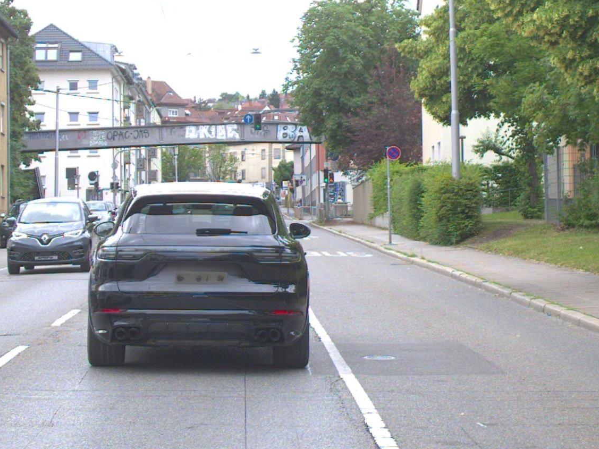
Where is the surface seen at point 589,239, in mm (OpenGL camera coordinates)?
(6566, -349, -41410)

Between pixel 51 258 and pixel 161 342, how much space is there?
2261 cm

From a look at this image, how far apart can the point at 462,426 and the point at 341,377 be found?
3504mm

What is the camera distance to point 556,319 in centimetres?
2304

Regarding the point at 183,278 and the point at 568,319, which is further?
the point at 568,319

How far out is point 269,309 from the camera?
49.7ft

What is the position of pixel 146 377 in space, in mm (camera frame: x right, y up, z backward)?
(-1310, -1301, -15577)

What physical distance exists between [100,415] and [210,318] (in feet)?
7.52

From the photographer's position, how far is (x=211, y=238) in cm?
1517

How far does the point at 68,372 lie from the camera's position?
52.6ft

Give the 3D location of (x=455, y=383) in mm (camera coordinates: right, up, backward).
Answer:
(1324, -1337, -15472)

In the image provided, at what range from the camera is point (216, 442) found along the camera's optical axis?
38.2 ft

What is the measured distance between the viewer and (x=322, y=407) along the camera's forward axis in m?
13.5

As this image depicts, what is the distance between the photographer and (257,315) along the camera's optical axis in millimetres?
15116

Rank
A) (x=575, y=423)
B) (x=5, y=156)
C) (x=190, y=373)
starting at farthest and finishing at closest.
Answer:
1. (x=5, y=156)
2. (x=190, y=373)
3. (x=575, y=423)

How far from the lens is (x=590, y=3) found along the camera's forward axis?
26119mm

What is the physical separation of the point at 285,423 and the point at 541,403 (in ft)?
7.39

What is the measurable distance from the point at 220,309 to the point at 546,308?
1094 cm

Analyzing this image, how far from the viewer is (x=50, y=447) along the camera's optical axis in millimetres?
11341

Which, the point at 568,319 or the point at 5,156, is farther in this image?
the point at 5,156

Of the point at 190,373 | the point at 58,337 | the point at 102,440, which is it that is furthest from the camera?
the point at 58,337

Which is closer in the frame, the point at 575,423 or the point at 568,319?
the point at 575,423

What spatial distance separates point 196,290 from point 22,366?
2.17 metres
